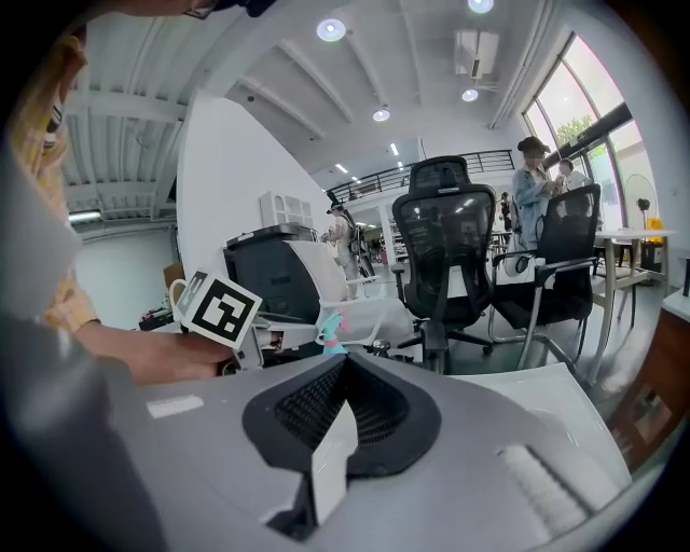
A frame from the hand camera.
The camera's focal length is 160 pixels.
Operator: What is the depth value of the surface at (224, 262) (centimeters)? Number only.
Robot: 94
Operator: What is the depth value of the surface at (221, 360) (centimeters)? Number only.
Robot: 15
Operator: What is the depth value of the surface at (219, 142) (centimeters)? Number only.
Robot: 150
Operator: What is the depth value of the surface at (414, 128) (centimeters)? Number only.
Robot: 413
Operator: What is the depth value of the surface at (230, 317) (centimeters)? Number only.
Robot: 15
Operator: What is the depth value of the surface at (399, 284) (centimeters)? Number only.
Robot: 105
